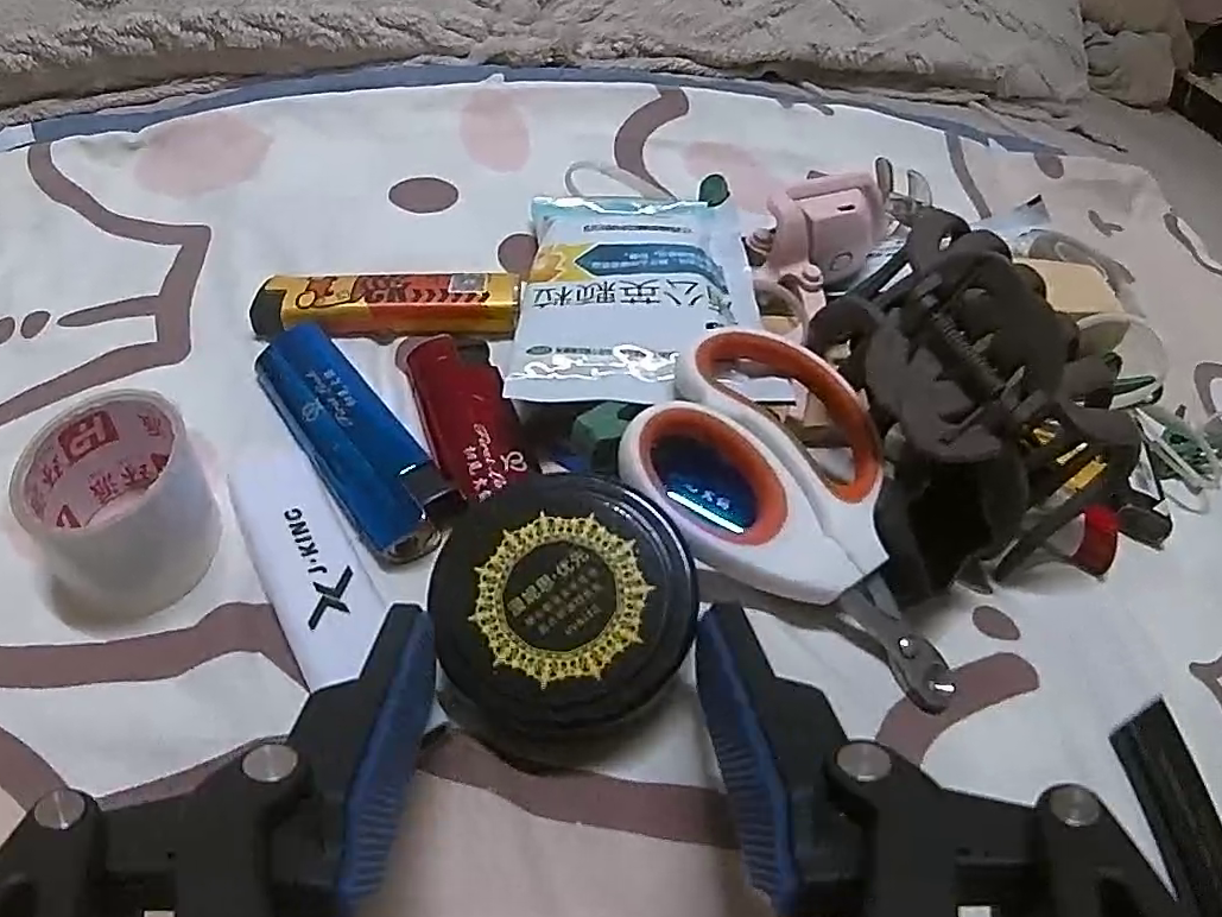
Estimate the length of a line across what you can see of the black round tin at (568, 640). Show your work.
Real span ≈ 4.8 cm
Edge pixels: (546, 475), (582, 740)
Span in pixels = √((582 - 546)² + (740 - 475)²) = 267 px
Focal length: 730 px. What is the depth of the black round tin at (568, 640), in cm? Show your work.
Distance from the camera = focal length × real span / span in pixels = 730 × 4.8 / 267 = 13.1 cm
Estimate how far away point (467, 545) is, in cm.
13.1
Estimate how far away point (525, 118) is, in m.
0.278
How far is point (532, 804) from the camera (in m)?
0.115
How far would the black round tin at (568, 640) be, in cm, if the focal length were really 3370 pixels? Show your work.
Distance from the camera = focal length × real span / span in pixels = 3370 × 4.8 / 267 = 60.6 cm
